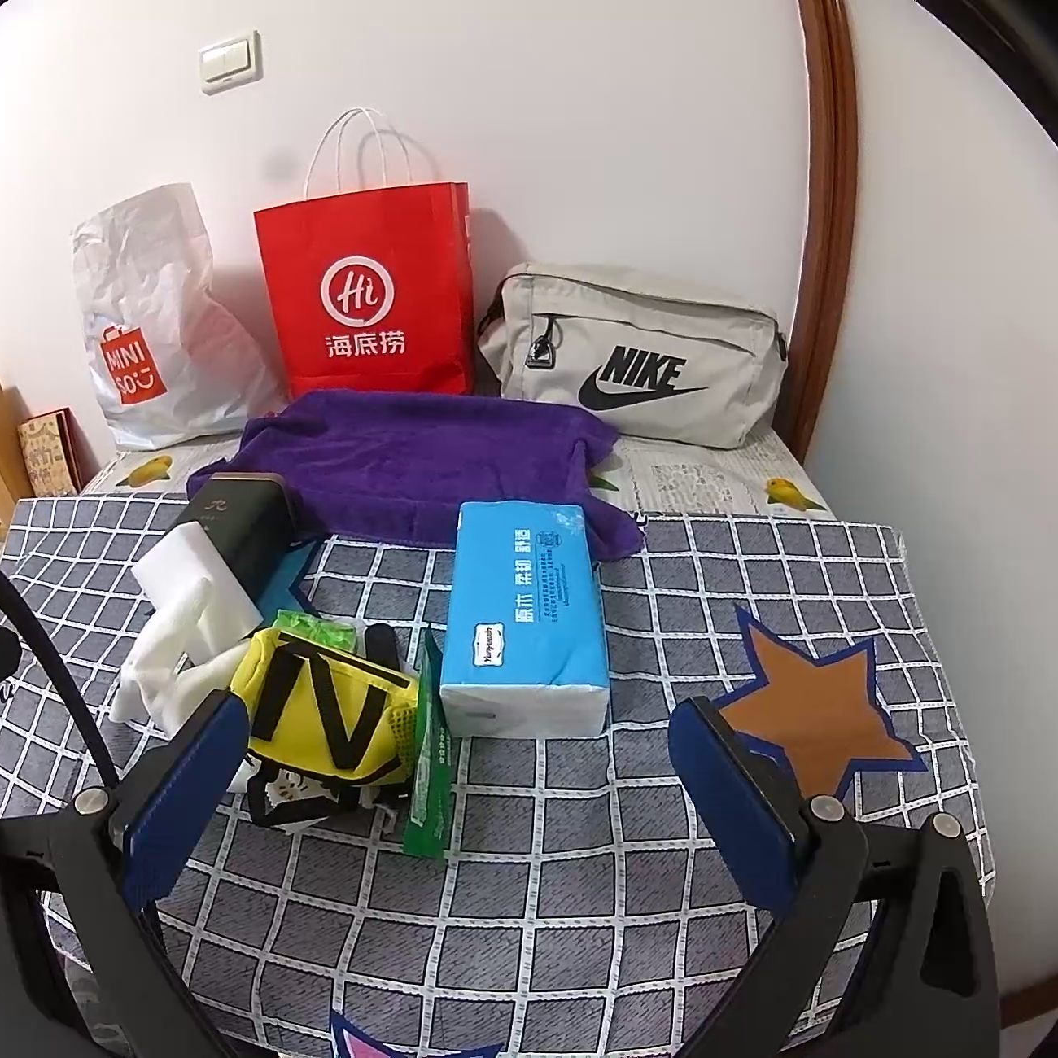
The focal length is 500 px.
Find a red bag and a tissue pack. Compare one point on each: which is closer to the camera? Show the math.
Red bag: at (368, 273), depth ~ 48.1 cm
Tissue pack: at (526, 633), depth ~ 26.2 cm
Depths: 26.2 < 48.1
Closer to the camera: tissue pack
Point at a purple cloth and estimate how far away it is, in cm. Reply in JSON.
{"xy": [386, 468], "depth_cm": 49.0}
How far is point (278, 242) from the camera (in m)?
0.462
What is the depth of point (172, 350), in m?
0.462
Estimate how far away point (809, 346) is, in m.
0.554
